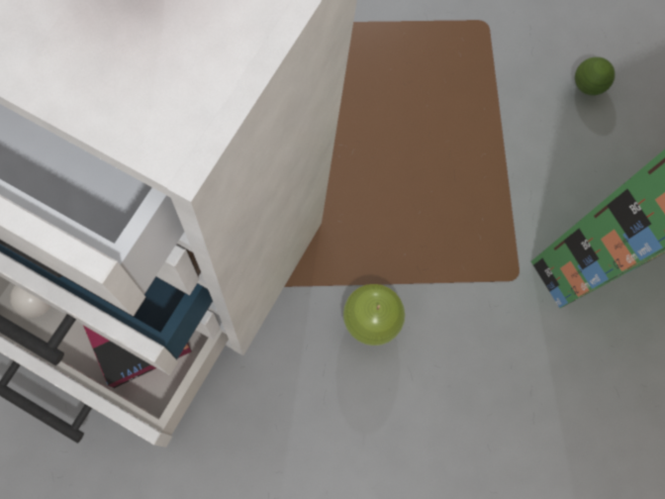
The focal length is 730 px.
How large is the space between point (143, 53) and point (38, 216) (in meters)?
0.089

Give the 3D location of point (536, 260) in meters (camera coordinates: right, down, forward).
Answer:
(0.215, 0.012, 0.778)

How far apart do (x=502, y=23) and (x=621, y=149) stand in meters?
0.205

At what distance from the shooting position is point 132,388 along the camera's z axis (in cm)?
71.0

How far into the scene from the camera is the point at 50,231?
0.321 metres

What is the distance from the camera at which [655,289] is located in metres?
0.794

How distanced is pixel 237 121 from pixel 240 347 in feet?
1.304

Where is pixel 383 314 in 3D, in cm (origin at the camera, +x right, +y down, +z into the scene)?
(4.9, 6.3, 70.8)

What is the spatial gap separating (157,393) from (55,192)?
1.172 feet

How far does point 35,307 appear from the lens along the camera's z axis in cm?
69.5

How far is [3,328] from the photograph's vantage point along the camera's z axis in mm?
508

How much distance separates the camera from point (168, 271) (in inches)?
17.18

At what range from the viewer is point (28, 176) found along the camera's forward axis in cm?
40.1

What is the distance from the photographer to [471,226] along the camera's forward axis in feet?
2.626

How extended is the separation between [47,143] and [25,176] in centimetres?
2.3

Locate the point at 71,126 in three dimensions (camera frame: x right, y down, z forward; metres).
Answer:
(-0.117, -0.055, 0.321)

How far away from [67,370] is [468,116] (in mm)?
512

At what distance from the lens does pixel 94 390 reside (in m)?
0.652
